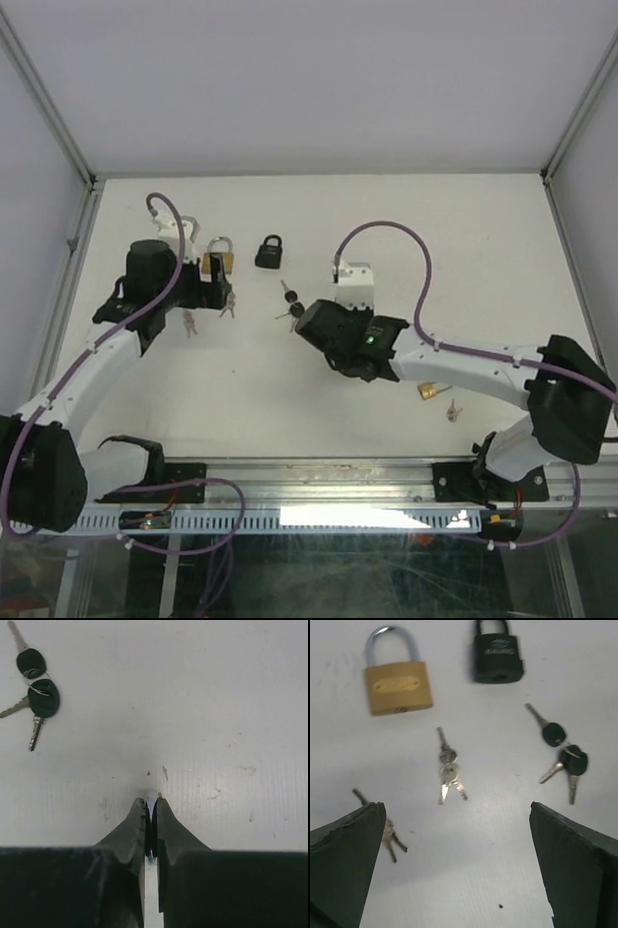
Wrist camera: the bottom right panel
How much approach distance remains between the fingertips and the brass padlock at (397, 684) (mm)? approx. 164 mm
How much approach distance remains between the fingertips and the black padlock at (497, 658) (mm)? approx. 195 mm
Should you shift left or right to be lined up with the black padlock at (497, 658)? right
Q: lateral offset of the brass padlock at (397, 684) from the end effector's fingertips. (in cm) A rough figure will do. left by 7 cm
